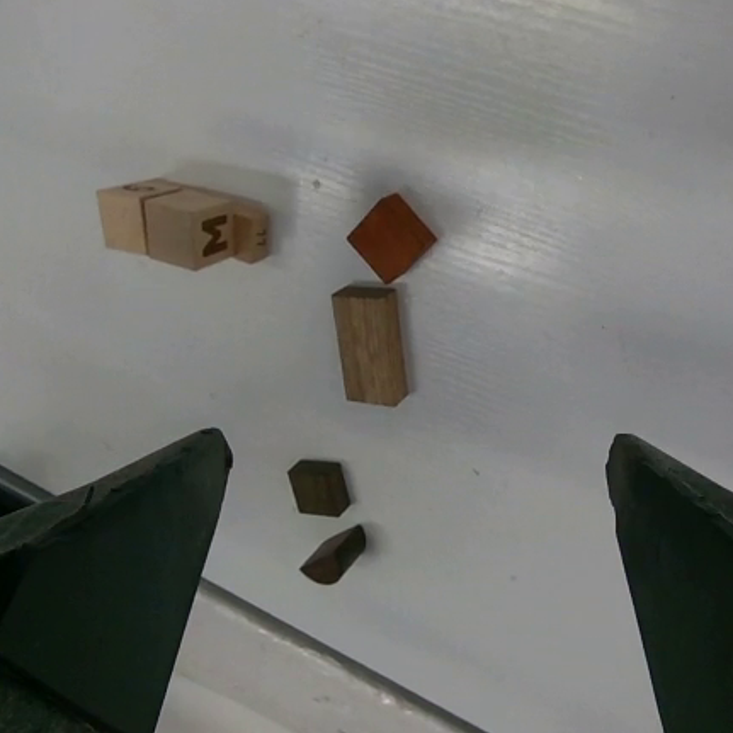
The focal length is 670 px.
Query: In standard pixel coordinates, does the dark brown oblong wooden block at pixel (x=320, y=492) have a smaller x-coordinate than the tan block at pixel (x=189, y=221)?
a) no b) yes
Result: a
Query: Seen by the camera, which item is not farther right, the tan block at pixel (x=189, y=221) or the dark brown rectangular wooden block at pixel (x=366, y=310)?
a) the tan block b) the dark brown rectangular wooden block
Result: a
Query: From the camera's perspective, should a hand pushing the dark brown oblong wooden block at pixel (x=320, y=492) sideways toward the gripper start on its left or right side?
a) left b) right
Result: a
